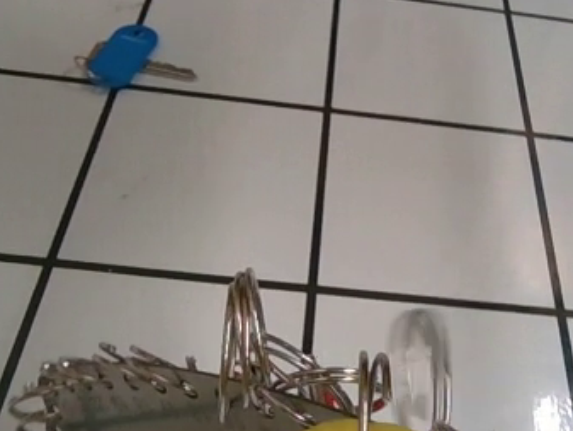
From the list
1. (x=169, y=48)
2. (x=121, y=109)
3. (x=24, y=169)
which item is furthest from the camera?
(x=169, y=48)

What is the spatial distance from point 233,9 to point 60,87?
0.102m

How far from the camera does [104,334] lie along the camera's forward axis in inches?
9.74

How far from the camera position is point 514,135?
321mm

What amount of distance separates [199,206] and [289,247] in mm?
42

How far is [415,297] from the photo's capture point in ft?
0.861

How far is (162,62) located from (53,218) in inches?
4.00

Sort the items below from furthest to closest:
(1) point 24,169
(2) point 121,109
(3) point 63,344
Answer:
(2) point 121,109
(1) point 24,169
(3) point 63,344

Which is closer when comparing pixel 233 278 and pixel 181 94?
pixel 233 278

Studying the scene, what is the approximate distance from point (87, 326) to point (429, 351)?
0.125m

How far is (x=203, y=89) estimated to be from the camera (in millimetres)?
327

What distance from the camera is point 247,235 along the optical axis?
276mm

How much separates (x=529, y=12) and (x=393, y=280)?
212 mm

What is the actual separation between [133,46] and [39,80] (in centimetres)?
4.6

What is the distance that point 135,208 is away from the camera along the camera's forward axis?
28.2cm

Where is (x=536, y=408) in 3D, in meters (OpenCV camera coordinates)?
(0.091, 0.070, 0.236)

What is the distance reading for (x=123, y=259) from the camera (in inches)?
10.50

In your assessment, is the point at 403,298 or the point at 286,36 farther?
the point at 286,36

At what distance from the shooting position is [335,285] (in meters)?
0.264

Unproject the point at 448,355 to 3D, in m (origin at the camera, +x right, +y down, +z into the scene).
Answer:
(0.061, 0.052, 0.248)

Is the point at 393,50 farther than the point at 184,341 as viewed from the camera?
Yes

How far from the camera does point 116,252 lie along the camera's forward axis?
0.882 ft

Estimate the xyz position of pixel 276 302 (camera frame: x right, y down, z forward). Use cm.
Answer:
(-0.3, 3.3, 25.9)
